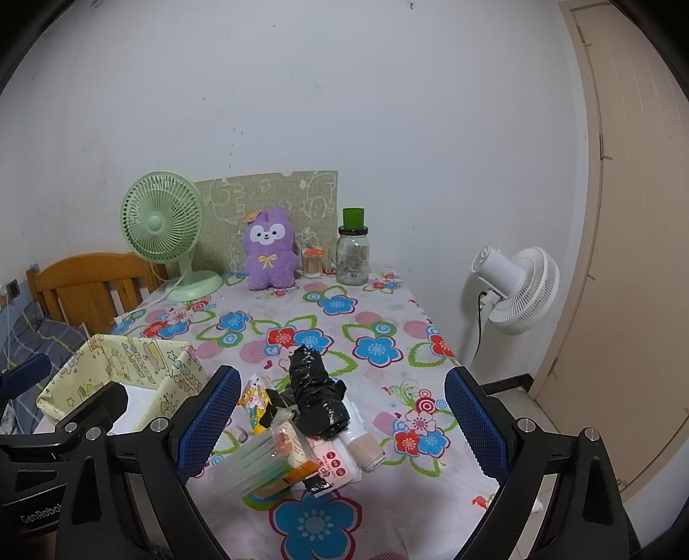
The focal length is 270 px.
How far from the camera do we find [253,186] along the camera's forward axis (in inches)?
25.95

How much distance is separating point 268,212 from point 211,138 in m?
0.29

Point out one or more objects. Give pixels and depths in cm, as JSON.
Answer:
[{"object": "jar", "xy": [353, 256], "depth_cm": 62.7}, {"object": "black bag", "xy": [317, 399], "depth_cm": 24.0}]

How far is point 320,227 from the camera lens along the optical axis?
2.392ft

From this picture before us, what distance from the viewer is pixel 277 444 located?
0.20 meters

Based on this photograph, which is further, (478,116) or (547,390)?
(547,390)

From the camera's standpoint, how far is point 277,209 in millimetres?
679

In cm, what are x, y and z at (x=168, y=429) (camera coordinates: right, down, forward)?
(-5.6, 4.3, 6.3)

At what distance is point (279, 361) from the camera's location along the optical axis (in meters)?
0.39

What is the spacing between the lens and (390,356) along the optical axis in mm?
406

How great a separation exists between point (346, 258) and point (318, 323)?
200 mm

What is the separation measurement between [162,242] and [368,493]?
58.9cm

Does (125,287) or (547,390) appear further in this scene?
(547,390)

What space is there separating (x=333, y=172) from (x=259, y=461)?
26.68 inches

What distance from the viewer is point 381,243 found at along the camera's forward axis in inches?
30.15

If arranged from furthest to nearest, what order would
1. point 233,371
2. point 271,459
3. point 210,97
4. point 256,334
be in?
point 210,97 > point 256,334 > point 271,459 > point 233,371

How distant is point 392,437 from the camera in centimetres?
26.6

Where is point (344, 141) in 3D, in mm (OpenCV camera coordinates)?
(5, -414, 633)
